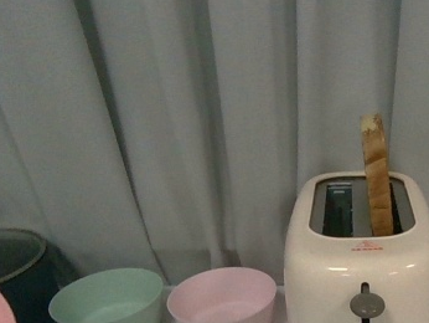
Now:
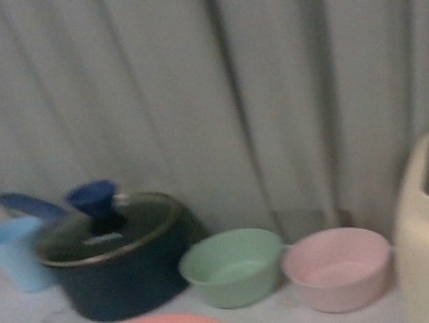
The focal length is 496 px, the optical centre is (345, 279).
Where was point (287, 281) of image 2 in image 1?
[169, 322]
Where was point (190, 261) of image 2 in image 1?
[61, 302]
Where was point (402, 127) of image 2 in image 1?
[287, 170]
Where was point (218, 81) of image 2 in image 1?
[99, 115]
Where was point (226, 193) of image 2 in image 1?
[103, 231]
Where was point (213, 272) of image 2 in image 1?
[88, 314]
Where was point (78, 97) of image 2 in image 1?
out of view
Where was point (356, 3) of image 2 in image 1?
[244, 52]
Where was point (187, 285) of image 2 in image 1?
out of view
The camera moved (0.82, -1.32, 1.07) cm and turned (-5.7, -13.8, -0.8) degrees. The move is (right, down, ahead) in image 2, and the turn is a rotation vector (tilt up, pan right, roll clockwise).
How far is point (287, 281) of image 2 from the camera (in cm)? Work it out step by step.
Match in image 1: (169, 322)
Lens distortion: small
Without the rotation = (169, 322) rotated by (5.7, 13.8, 0.8) degrees = (295, 270)
Shift in y = 270 - 281 = -11 px
Pixels from centre = 270 - 279 = -9 px
Depth = (focal length * move down - pixels from centre * move ahead) / shift = (496 * (-1.32) - (-9) * 1.07) / (-11) = (-654.72 - (-9.63)) / (-11) = -645.09 / (-11) = 58.6 cm
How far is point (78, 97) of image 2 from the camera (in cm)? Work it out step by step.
Match in image 1: out of view, so can't triangulate
Depth by eye ~ 57.4 cm
